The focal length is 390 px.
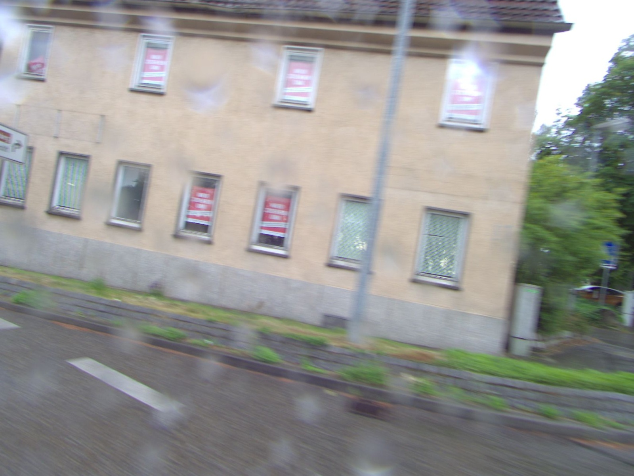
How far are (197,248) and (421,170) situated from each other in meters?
5.22

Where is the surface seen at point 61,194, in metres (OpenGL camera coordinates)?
(-6.44, 1.06, -9.52)

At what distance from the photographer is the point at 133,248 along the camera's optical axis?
9.06m

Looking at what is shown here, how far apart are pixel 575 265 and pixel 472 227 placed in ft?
12.0

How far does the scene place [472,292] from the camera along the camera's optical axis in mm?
8065

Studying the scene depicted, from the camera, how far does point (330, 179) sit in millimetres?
8543

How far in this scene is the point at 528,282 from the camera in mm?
10188

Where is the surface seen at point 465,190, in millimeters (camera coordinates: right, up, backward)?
(3012, 929, -8201)

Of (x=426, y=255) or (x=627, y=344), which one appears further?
(x=627, y=344)

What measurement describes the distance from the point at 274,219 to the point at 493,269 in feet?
15.3

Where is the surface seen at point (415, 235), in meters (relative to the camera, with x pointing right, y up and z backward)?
(2.04, 0.04, -8.27)

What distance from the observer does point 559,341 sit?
33.7 ft

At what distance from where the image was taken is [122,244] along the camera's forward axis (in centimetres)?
910

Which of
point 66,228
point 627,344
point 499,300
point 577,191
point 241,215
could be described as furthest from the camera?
point 627,344

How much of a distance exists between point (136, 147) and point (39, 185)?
110 inches

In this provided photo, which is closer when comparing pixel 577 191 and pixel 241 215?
pixel 241 215

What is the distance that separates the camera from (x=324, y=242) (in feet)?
27.9

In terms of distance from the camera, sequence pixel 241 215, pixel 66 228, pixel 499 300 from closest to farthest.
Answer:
1. pixel 499 300
2. pixel 241 215
3. pixel 66 228

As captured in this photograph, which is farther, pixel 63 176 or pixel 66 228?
pixel 63 176

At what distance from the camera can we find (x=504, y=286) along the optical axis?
7993mm

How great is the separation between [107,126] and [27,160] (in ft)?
7.25

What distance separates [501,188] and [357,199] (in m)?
2.86

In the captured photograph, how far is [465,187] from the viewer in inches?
323
